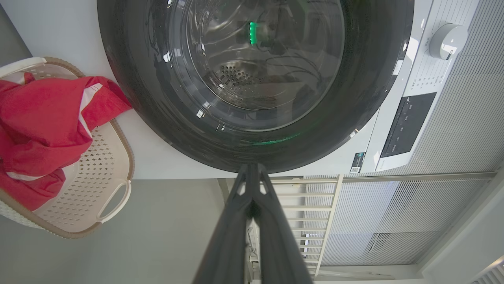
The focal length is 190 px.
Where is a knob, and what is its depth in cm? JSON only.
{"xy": [449, 40], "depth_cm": 29.1}
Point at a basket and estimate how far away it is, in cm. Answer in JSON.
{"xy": [69, 216], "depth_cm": 35.6}
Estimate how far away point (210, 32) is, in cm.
35.1
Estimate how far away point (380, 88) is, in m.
0.302
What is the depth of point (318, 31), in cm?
31.6
